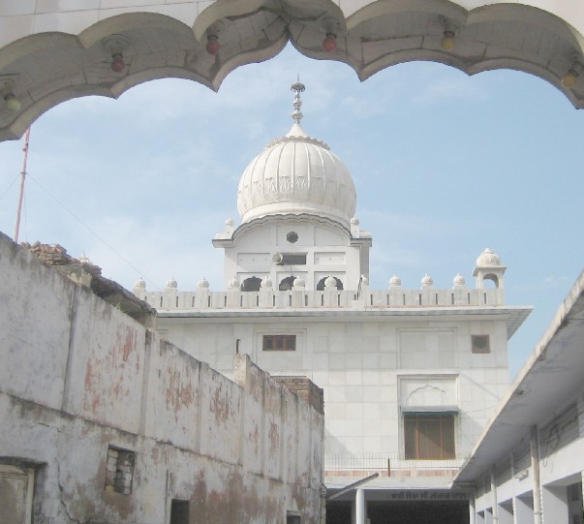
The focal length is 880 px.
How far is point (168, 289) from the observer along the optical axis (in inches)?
1136

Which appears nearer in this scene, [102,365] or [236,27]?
[236,27]

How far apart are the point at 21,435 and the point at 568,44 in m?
6.07

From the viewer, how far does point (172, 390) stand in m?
11.8

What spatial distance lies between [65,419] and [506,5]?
6.40 metres

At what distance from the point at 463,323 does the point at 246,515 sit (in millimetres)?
15158

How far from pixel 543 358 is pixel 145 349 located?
4953 mm

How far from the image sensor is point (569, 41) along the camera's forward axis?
437cm

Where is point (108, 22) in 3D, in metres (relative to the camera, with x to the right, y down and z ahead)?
(-0.94, -1.23, 4.54)

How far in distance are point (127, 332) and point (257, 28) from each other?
20.8ft

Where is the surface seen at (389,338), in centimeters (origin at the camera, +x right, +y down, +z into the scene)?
(311, 243, 2802)

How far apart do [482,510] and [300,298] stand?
937 cm

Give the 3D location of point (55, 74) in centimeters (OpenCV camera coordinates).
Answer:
(-132, -105, 493)

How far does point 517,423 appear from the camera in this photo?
12.7 m

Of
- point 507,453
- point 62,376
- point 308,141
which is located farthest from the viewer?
point 308,141

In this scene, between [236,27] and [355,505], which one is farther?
[355,505]

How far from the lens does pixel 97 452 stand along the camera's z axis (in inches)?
379

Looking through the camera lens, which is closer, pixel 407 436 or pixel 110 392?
pixel 110 392

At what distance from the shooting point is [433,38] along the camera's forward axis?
4819 millimetres

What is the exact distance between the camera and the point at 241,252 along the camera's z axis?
33821mm

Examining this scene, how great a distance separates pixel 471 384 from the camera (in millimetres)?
27441

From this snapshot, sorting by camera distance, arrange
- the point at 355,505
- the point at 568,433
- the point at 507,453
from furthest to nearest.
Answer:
the point at 355,505 → the point at 507,453 → the point at 568,433

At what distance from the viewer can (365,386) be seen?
27.6m
